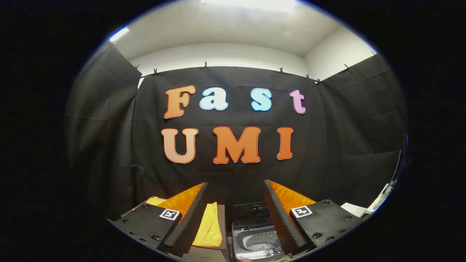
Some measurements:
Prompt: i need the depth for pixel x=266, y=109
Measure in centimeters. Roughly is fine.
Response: approx. 95 centimeters

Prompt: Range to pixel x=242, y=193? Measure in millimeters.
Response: approx. 842 millimeters

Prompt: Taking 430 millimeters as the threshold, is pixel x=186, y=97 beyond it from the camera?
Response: yes

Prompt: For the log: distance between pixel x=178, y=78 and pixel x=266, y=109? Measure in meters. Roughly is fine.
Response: approx. 0.92 meters

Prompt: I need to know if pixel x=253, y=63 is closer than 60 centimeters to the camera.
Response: no

